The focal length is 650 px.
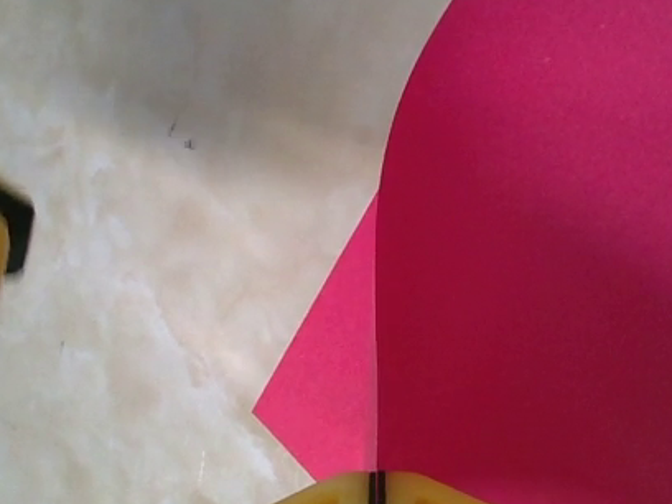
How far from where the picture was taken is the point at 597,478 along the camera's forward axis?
0.380 feet

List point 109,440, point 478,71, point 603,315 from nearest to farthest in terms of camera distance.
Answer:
point 603,315 < point 478,71 < point 109,440

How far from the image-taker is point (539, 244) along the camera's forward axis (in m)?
0.127

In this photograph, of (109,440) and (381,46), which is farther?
(109,440)

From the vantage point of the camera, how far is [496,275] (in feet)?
0.431

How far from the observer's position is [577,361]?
4.72 inches

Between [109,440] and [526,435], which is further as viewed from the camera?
[109,440]

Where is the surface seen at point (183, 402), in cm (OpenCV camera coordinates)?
(-4.2, 4.2, 18.2)

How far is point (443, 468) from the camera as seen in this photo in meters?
0.135

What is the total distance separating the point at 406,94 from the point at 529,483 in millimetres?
88

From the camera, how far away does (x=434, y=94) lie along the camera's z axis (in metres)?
0.145

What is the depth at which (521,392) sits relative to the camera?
0.126 metres

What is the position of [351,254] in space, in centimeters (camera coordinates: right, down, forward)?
(0.4, 0.1, 15.4)

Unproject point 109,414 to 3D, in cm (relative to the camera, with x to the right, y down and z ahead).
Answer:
(-6.8, 4.9, 19.9)

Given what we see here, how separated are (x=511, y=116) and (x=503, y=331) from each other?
4.5cm

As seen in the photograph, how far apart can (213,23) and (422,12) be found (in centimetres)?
6.9

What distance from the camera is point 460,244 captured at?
13.7 cm

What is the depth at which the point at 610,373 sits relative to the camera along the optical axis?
4.58 inches

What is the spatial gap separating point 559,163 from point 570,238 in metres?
0.015

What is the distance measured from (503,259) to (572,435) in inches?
1.45

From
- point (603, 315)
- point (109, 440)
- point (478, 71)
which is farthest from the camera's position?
point (109, 440)

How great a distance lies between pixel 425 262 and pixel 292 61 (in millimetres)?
67
